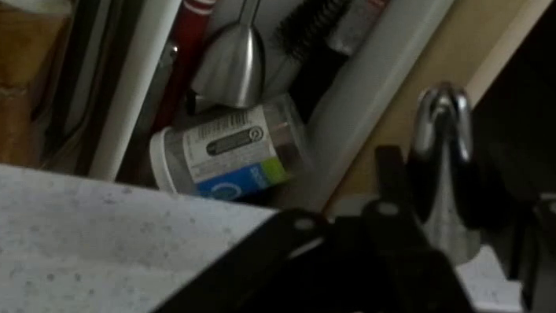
Query: Which one is farther, camera-wise: the point near (447, 204) or the labelled plastic jar near (234, 149)?
Result: The labelled plastic jar
Query: Identify whichever of the surface at (193, 130) and the surface at (400, 171) lies farther from the camera.
Result: The surface at (193, 130)
Query: Along the viewing direction, how far away is the surface at (99, 198)? No need to be exact.
Result: 21 cm
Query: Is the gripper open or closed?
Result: I can't tell for sure, because the gripper is dark and its fingertips aren't clear.
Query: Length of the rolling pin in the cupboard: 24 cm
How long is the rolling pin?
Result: 24 cm
Query: Range to the black-bristled brush near (314, 15)? No need to be exact.
Result: 30 cm
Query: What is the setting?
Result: It's an open drawer of utensils beneath a speckled, light-coloured countertop.
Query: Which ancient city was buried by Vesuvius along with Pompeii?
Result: Herculaneum was also buried when Vesuvius erupted in AD 79.
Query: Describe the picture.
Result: A dark gripper is in front of an open drawer holding a clear labelled container, a metal utensil, a black-bristled brush and other items, beside a speckled counter.
